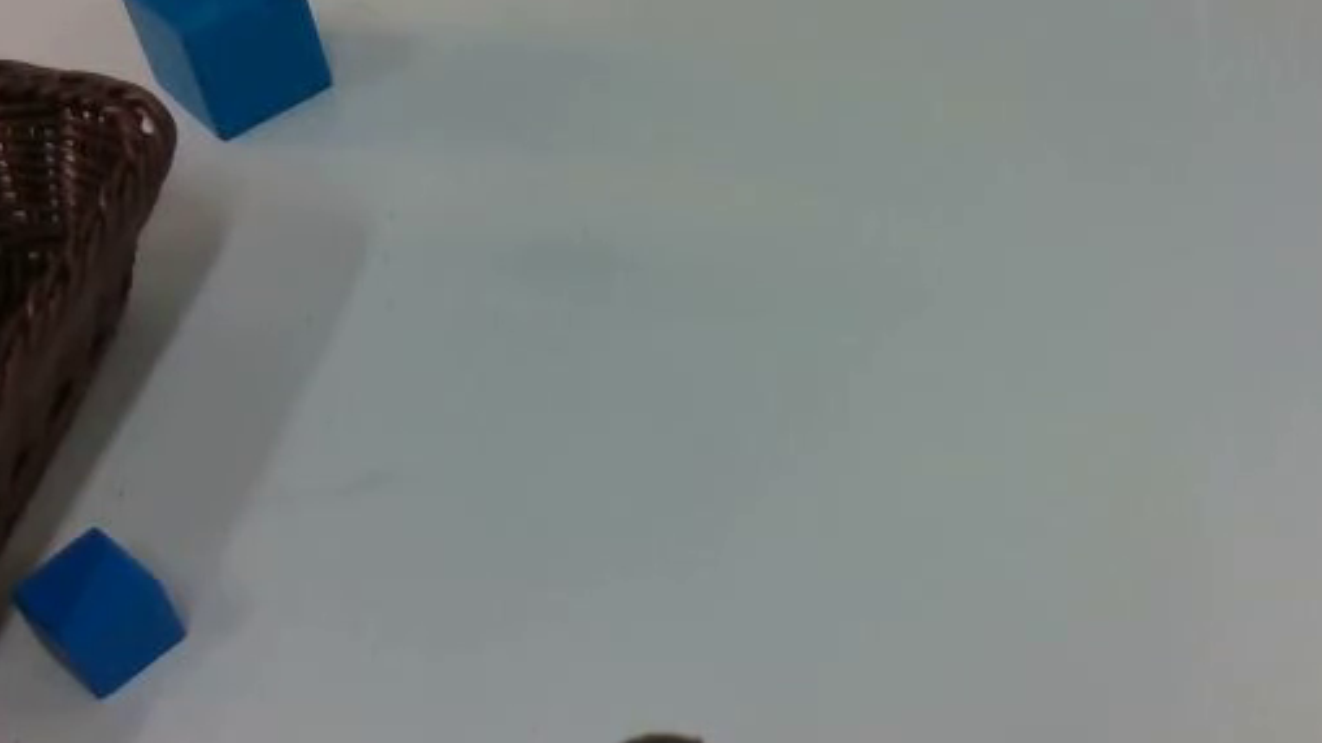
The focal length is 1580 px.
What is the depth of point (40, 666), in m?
0.45
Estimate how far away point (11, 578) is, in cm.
47.0
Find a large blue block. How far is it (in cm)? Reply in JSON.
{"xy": [222, 32], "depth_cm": 57.3}
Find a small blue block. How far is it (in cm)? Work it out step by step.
Location: (99, 614)
Endpoints: (56, 554), (144, 667)
Size in the image = sqrt((144 - 56)**2 + (667 - 554)**2) = 143 px
True size ~ 3.9 cm
Distance from the camera = focal length * true size / size in the image = 1580 * 3.9 / 143 = 43.1 cm
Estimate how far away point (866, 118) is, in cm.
60.6
